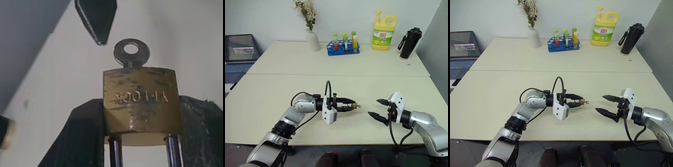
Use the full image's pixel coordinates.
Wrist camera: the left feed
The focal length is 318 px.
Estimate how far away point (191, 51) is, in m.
0.238
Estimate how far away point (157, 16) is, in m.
0.300
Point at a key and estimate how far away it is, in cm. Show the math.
Pixel: (131, 54)
Edge pixels: (113, 53), (149, 53)
Size in the image = 149 - 113 = 36 px
Physical size ≈ 1.3 cm
Distance = focal length * physical size / size in the image = 318 * 1.3 / 36 = 11.5 cm
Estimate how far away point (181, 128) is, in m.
0.093
